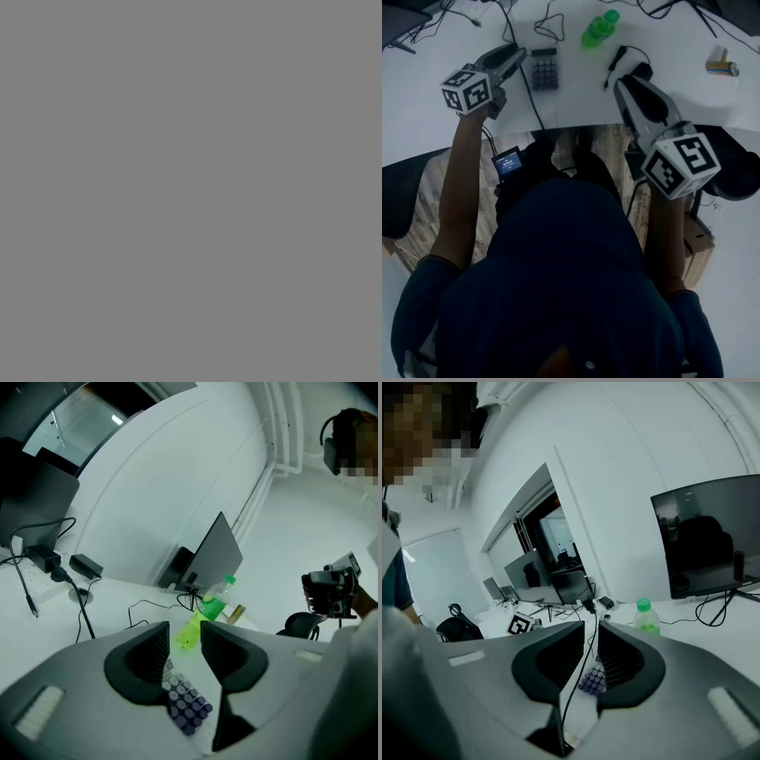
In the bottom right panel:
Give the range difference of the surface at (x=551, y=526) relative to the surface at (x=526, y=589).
222 mm
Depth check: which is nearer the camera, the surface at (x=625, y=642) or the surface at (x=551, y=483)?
The surface at (x=625, y=642)
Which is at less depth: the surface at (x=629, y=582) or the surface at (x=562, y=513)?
The surface at (x=629, y=582)
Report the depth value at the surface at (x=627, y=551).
560 mm
